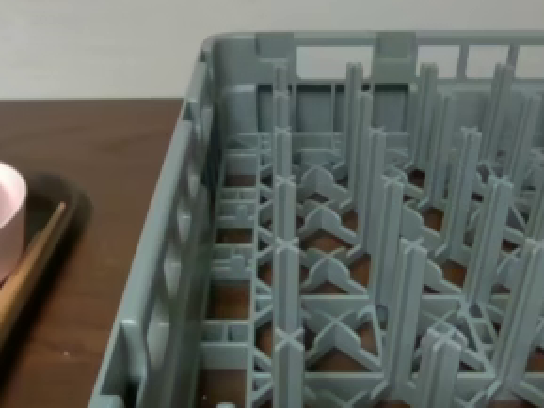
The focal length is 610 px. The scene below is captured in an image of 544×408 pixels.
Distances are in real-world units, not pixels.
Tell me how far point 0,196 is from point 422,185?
0.304 meters

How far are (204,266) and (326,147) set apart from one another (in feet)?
0.607

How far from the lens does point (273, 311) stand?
1.070ft

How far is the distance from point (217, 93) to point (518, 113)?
0.773ft

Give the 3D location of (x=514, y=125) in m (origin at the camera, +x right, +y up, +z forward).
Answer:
(0.192, 0.063, 0.482)

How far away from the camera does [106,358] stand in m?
0.182

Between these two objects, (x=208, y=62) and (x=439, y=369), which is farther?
(x=208, y=62)

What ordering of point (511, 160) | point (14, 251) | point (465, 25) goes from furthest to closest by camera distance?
point (465, 25)
point (511, 160)
point (14, 251)

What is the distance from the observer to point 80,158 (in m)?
0.509

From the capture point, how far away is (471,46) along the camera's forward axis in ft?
1.547

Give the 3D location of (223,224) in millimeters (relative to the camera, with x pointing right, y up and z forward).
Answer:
(-32, -13, 406)

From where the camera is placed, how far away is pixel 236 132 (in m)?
0.491

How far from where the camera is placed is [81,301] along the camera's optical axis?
35.9 cm

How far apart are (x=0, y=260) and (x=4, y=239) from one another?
0.040ft

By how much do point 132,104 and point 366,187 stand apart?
28.8 centimetres

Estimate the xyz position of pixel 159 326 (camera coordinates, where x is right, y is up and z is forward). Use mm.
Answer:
(-41, -44, 223)

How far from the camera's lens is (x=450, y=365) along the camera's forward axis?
0.769 ft

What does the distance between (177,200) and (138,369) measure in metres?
0.100

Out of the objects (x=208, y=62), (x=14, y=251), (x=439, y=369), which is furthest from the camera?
(x=208, y=62)

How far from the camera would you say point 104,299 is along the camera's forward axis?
36.1cm

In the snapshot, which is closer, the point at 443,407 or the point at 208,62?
the point at 443,407

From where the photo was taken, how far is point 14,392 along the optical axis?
0.303 metres

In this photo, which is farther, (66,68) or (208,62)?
(66,68)
